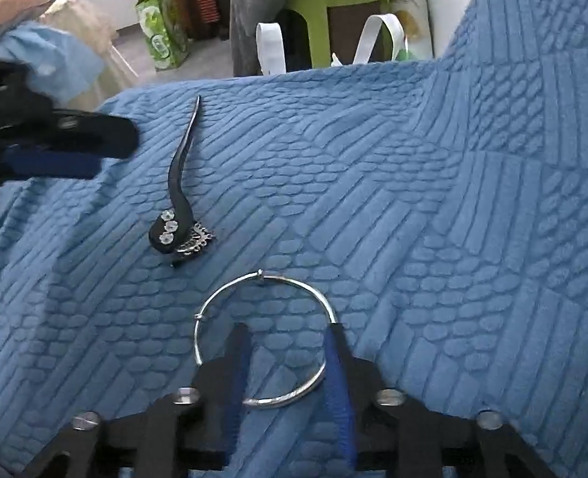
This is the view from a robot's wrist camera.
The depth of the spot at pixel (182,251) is 0.170 m.
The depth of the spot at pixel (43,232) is 0.197 m.
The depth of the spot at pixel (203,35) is 1.402 m.
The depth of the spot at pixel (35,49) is 0.457 m.
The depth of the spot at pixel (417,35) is 0.567 m.
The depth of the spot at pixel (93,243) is 0.187 m.
